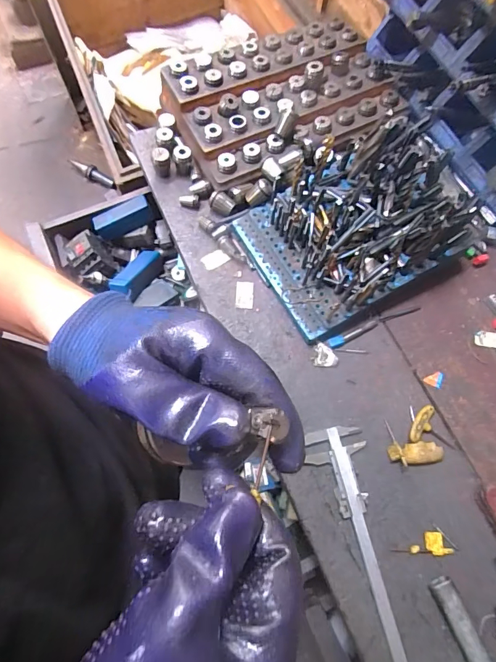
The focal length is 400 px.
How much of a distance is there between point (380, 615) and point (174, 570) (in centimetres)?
42.6

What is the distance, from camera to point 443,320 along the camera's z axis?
2.000 ft

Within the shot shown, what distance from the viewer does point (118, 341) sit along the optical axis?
0.214 m

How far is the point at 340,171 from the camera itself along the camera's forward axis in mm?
626

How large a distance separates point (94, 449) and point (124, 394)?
16.6 centimetres

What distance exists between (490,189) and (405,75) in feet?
0.837

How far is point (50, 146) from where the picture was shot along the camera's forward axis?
5.310 feet

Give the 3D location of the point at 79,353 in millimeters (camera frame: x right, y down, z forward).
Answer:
(-93, 12, 219)

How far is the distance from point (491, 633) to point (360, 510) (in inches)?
7.72

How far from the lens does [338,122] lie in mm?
672

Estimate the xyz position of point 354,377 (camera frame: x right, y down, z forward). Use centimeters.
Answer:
(15.3, 6.7, 57.2)

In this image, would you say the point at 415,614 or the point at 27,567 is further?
the point at 415,614

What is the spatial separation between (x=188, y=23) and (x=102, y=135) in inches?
29.39

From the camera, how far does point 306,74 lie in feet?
2.232

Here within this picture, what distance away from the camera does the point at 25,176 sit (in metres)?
1.577

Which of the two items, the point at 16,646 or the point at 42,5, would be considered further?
the point at 42,5

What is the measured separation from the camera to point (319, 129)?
66.5cm

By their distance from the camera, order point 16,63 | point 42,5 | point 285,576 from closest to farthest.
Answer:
point 285,576, point 42,5, point 16,63

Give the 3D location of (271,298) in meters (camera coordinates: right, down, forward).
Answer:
(0.036, -0.049, 0.605)

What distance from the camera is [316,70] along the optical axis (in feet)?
2.216

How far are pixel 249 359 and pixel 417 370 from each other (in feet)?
1.425

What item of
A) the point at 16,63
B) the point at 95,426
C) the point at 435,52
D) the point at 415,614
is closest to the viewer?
the point at 95,426

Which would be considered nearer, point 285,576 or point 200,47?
point 285,576
